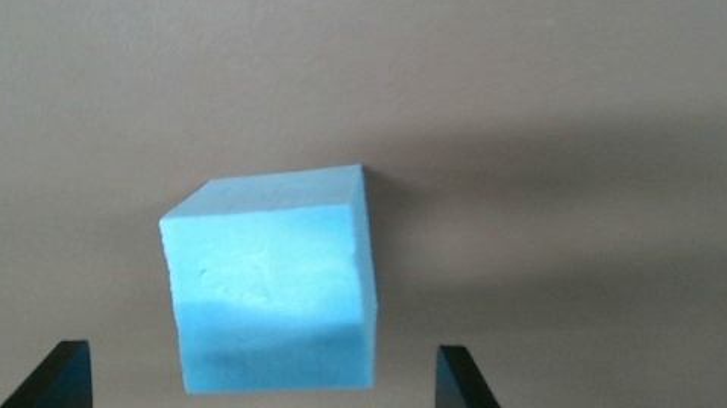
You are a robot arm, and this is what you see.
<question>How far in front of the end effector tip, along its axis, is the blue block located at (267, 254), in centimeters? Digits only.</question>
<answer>0.7</answer>
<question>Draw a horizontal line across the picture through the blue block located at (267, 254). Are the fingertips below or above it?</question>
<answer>below</answer>
